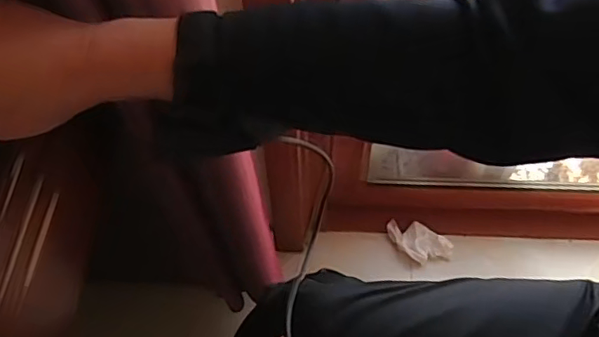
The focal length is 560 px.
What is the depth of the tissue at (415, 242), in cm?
113.7
